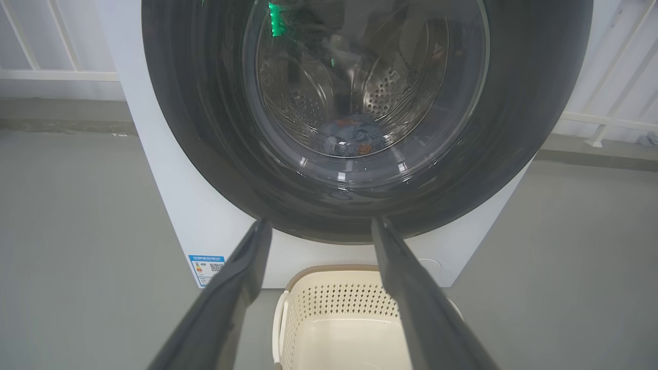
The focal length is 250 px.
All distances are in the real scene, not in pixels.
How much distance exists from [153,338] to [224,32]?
0.509 metres

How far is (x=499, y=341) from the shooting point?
486 millimetres

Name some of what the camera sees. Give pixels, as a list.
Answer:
- steel drum [386,92]
- clothes [352,136]

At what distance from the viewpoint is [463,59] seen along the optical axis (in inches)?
12.07

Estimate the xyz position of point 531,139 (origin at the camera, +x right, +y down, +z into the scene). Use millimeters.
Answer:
(261, -48, 311)

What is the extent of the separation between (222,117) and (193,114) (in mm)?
33

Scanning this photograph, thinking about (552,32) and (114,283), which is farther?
(114,283)

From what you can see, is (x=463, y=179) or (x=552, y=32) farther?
(x=463, y=179)

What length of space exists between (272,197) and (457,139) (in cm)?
27.8

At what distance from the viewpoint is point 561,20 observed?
0.241 m

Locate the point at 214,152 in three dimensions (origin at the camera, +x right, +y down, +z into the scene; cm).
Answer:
(-15.0, -3.3, 33.6)

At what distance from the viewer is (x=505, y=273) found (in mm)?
633

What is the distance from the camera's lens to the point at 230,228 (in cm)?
44.7

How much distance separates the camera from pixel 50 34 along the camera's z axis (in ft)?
3.089

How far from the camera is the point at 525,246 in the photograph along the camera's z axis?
0.721 meters

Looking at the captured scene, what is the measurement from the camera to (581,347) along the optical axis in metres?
0.484

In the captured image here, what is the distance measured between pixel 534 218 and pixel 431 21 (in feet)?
2.847

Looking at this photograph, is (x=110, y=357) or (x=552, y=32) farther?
(x=110, y=357)
